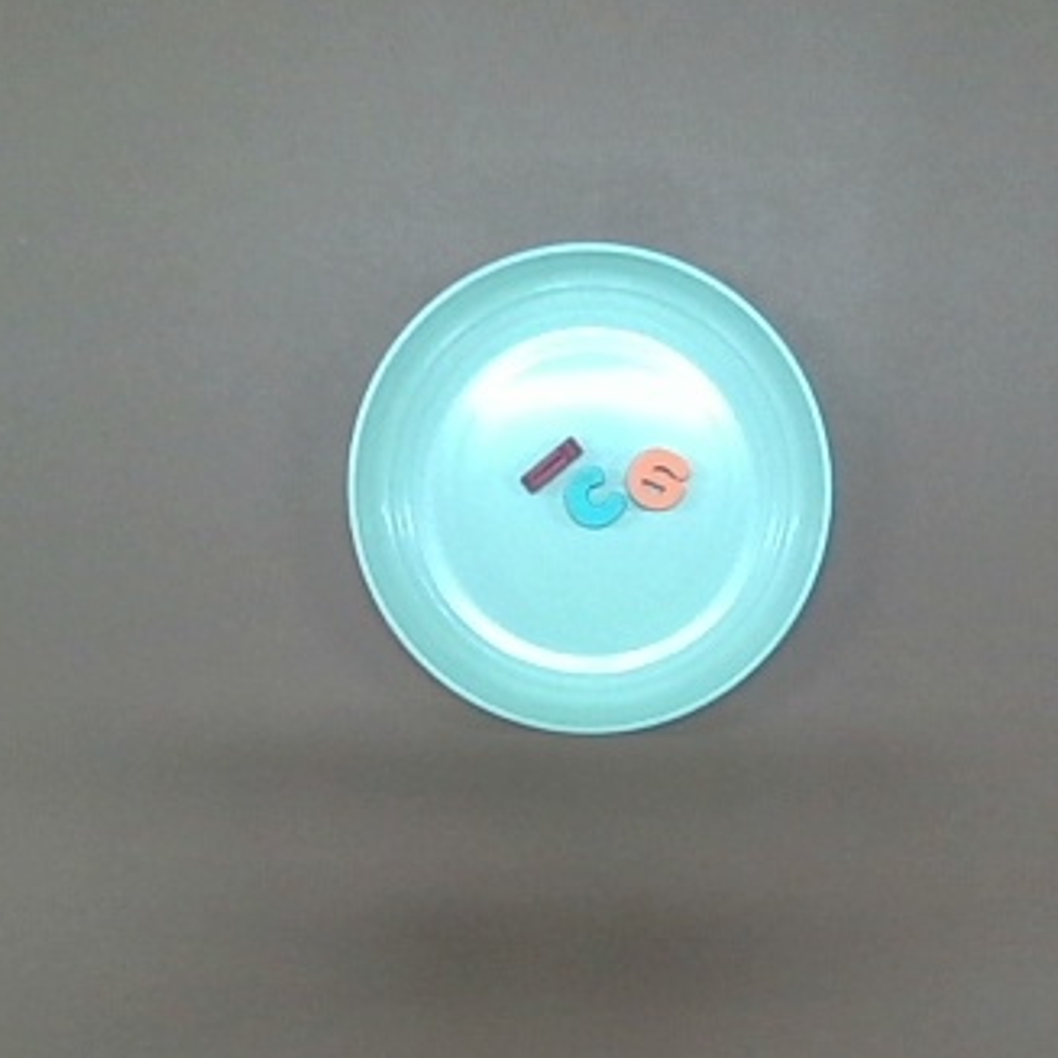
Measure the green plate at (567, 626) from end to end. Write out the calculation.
Physical size ≈ 19.6 cm
Opposite edges: (590, 244), (590, 732)
Size in the image = 732 − 244 = 488 px
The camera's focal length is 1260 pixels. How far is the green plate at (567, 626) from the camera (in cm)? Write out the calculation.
Distance = focal length × physical size ÷ size in the image = 1260 × 19.6 ÷ 488 = 50.6 cm
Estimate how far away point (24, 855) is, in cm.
55.9
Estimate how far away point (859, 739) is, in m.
0.553
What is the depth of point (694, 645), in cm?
53.4
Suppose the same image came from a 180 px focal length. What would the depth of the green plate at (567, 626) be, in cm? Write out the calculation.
Distance = focal length × physical size ÷ size in the image = 180 × 19.6 ÷ 488 = 7.2 cm
